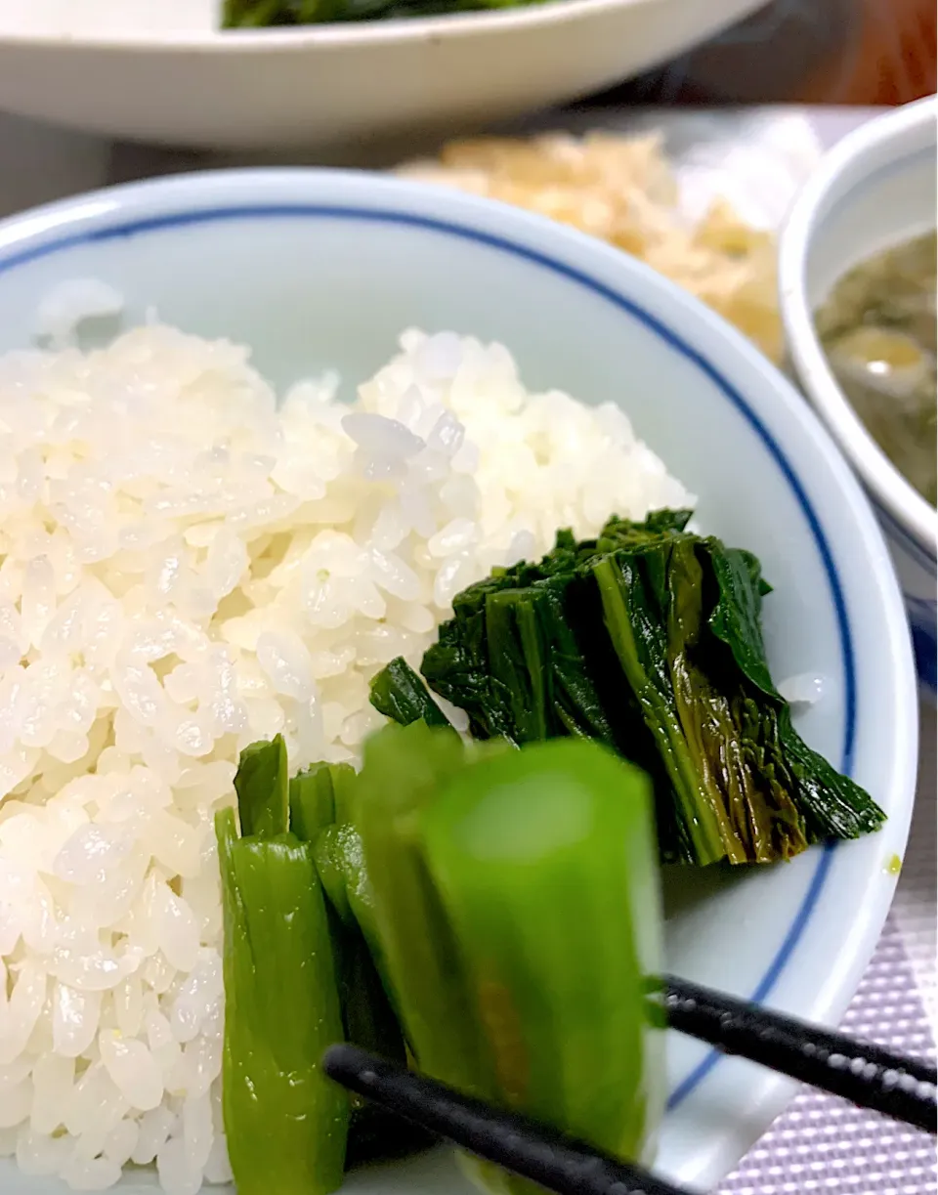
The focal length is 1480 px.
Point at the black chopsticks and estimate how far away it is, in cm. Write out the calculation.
Position in the image: (807, 1053)
Endpoints: (663, 996), (936, 1105)
Apparent size = √((936 - 663)² + (1105 - 996)²) = 294 px
Real size ≈ 2.9 cm
Depth = focal length · real size / apparent size = 1480 · 2.9 / 294 = 14.6 cm
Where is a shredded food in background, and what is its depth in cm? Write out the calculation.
Position in the image: (627, 215)
Endpoints: (451, 144), (775, 287)
Apparent size = √((775 - 451)² + (287 - 144)²) = 354 px
Real size ≈ 6.3 cm
Depth = focal length · real size / apparent size = 1480 · 6.3 / 354 = 26.3 cm
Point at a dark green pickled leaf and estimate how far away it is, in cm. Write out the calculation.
Position in the image: (404, 696)
Endpoints: (376, 674), (447, 725)
Apparent size = √((447 - 376)² + (725 - 674)²) = 87 px
Real size ≈ 1.1 cm
Depth = focal length · real size / apparent size = 1480 · 1.1 / 87 = 18.7 cm
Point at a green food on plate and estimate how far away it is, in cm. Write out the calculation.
Position in the image: (644, 686)
Endpoints: (472, 585), (880, 823)
Apparent size = √((880 - 472)² + (823 - 585)²) = 472 px
Real size ≈ 5.7 cm
Depth = focal length · real size / apparent size = 1480 · 5.7 / 472 = 17.9 cm
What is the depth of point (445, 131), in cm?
28.1
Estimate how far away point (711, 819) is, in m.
0.170
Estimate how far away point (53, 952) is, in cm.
17.1
